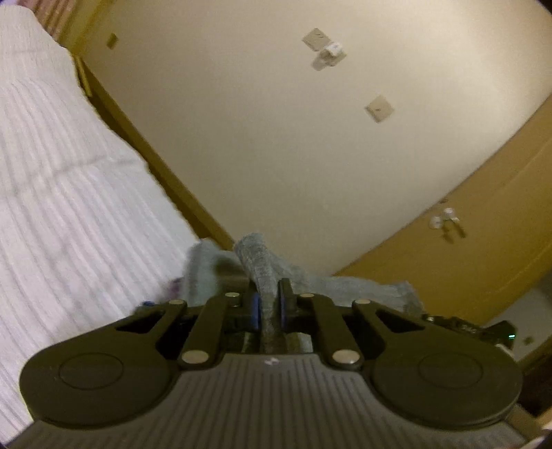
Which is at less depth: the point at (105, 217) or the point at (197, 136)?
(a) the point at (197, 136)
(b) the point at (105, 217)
b
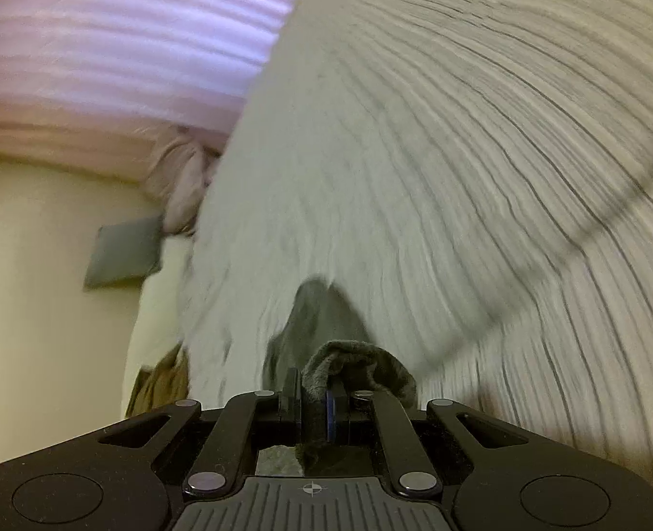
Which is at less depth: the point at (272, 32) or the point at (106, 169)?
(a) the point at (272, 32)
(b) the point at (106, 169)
a
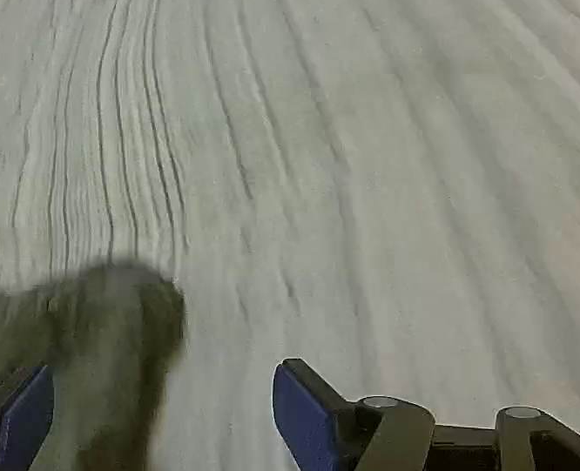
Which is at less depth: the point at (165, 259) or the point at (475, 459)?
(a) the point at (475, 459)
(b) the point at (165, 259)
a
